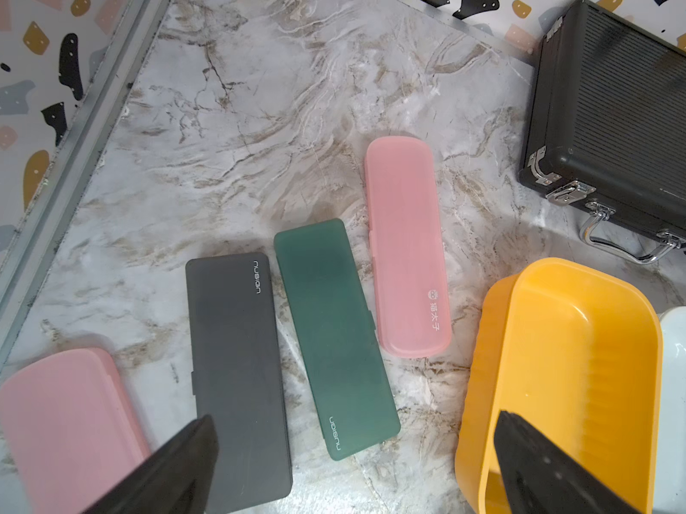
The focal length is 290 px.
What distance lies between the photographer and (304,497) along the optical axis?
0.843 ft

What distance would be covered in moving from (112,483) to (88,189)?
234 mm

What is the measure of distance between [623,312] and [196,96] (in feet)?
1.585

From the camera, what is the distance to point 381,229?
29.5 cm

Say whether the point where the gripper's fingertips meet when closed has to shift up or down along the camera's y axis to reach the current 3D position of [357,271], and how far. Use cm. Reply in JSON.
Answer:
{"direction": "up", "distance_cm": 4.0}

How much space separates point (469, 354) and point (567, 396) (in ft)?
0.399

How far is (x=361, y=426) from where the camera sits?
0.824ft

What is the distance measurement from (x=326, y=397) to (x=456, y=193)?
25.0 centimetres

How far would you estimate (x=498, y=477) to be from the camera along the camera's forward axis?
279 millimetres

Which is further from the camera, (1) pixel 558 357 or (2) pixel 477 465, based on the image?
(1) pixel 558 357

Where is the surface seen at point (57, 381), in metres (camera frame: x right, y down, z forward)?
(-0.224, 0.092, 0.234)

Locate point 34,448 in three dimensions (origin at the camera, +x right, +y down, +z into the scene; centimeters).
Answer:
(-23.4, 13.6, 22.5)

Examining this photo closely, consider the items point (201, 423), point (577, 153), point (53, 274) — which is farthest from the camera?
point (577, 153)

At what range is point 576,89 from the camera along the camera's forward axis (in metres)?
0.300

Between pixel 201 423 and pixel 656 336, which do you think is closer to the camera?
pixel 201 423

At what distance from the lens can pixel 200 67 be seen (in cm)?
31.0

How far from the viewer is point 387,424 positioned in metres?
0.255

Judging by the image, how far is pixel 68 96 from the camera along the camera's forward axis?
1.046ft

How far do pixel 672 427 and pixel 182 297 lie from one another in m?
0.566

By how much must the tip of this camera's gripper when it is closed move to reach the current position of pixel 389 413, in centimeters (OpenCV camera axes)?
(3.8, 8.0, 16.4)

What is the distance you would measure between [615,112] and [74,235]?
0.548m

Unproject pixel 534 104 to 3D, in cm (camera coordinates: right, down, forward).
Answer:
(23.4, -17.4, 34.8)

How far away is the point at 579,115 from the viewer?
11.57 inches

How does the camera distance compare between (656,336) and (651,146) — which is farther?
(651,146)

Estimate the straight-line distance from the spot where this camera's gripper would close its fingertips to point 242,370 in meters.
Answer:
0.179

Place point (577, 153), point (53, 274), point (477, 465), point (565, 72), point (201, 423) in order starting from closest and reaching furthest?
1. point (201, 423)
2. point (477, 465)
3. point (53, 274)
4. point (577, 153)
5. point (565, 72)

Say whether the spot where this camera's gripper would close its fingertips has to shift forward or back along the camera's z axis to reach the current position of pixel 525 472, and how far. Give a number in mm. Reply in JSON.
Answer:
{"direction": "back", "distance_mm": 19}
